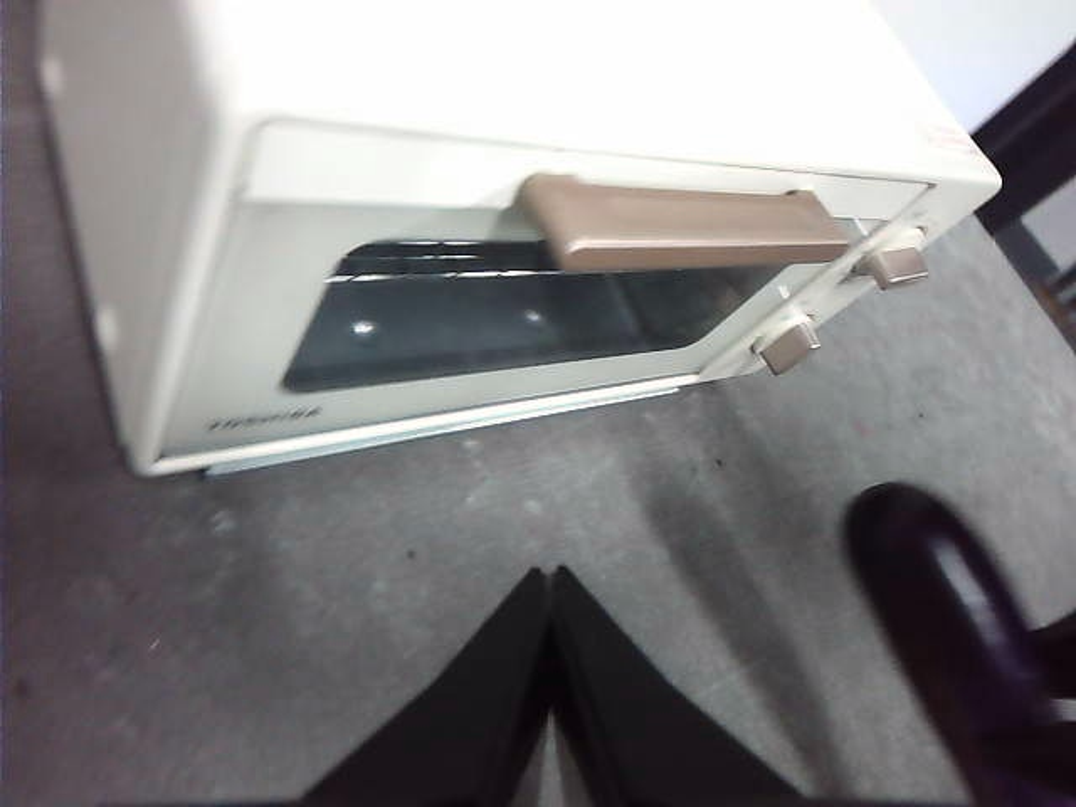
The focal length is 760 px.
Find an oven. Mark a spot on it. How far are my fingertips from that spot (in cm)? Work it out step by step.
Where the fingertips would meet: pixel (557, 588), depth ≈ 12.3 cm
Oven: pixel (471, 184), depth ≈ 20.3 cm
Forward = object depth − fingertip depth = 20.3 − 12.3 = 8.0 cm
Right of the fingertips ≈ -2.2 cm
Down from the fingertips ≈ -8.8 cm
Distance = √(forward² + right² + down²) = √(8.0² + (-2.2)² + (-8.8)²) = 12.1 cm
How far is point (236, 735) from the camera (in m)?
0.28
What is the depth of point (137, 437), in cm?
26.7
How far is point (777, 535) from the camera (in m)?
0.47
